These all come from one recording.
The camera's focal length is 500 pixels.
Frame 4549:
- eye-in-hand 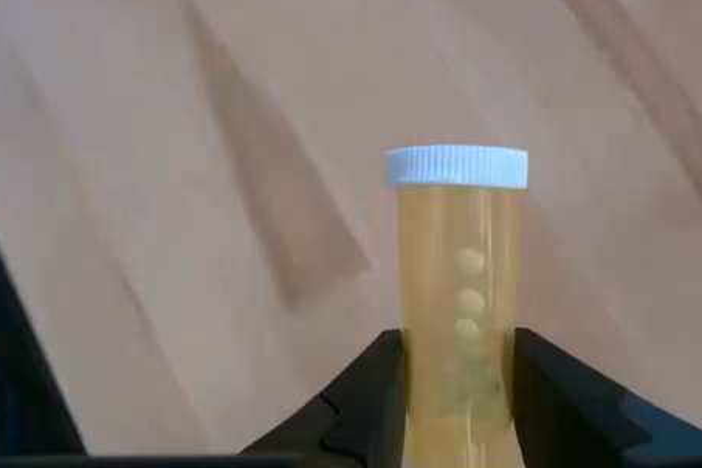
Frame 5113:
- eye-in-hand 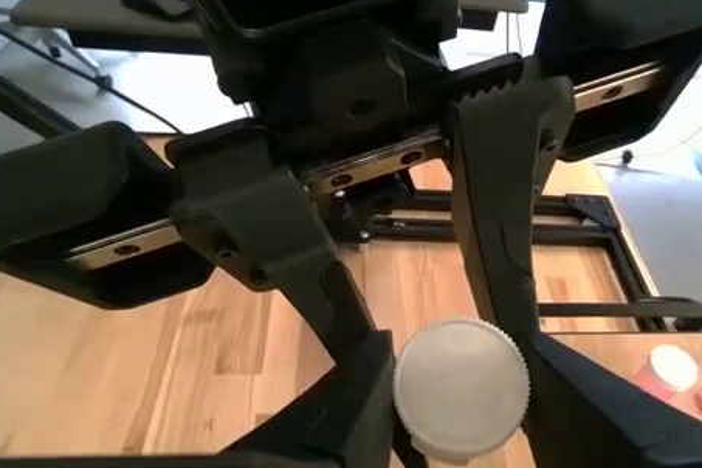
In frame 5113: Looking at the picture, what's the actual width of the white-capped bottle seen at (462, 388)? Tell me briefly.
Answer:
26 millimetres
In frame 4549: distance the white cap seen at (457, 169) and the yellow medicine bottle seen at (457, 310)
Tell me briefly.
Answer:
Estimated: 26 millimetres.
